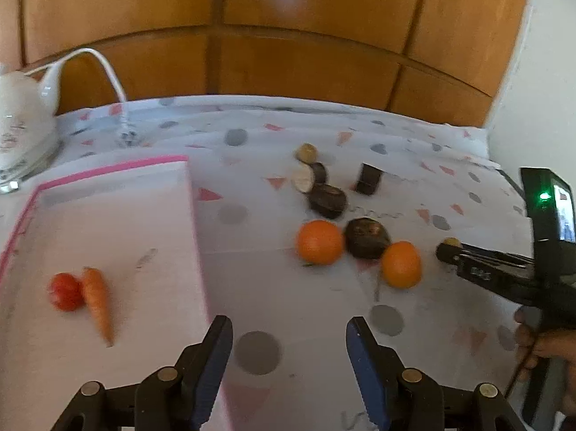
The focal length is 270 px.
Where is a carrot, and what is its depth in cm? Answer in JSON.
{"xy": [98, 302], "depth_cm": 14.9}
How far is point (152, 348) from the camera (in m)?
0.151
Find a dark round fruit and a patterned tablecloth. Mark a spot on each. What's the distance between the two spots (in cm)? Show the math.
Dark round fruit: at (367, 237), depth: about 23.3 cm
Patterned tablecloth: at (401, 163), depth: about 40.3 cm
Gap in the image plane: about 17.5 cm
Depth gap = 40.3 - 23.3 = 17.0 cm
Total distance = sqrt(gap in the image plane^2 + depth gap^2) = sqrt(17.5^2 + 17.0^2) = 24.4 cm
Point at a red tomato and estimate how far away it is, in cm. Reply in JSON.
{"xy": [65, 292], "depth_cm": 14.1}
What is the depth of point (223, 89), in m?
0.420
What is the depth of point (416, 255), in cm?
21.1
